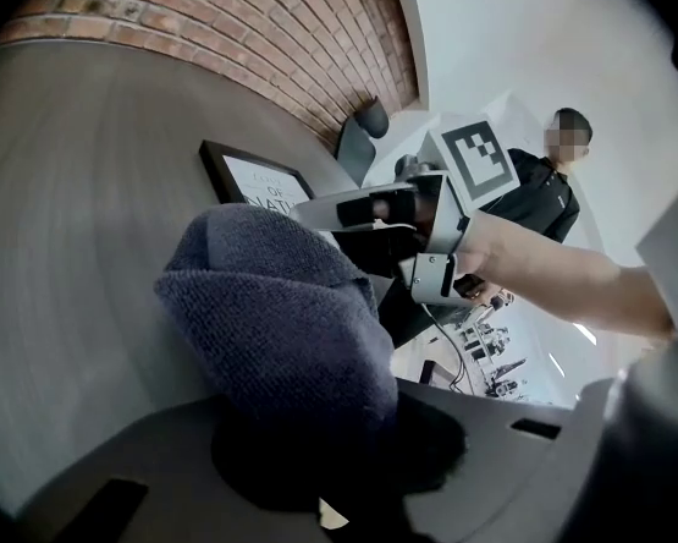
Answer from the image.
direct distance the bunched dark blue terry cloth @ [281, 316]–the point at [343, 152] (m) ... 1.033
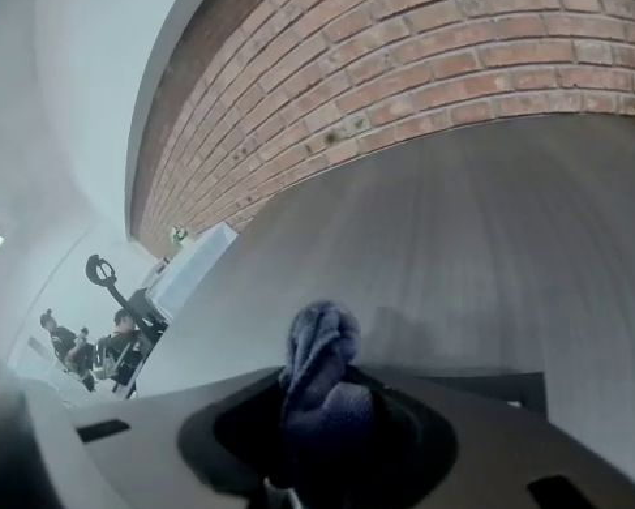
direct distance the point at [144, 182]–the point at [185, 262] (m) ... 0.936
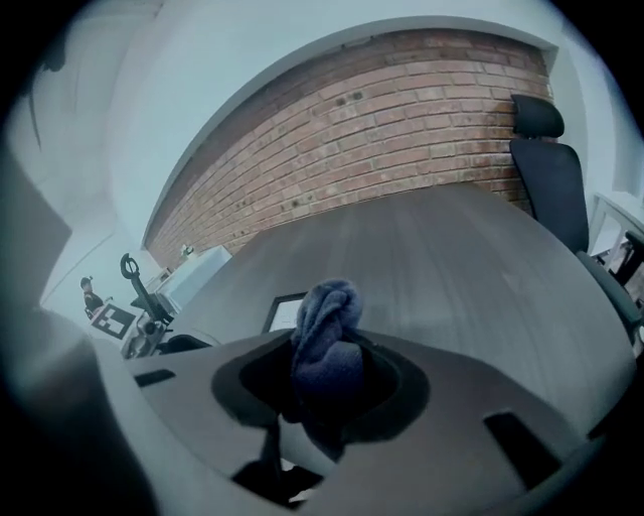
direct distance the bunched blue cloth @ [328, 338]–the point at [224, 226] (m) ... 1.258
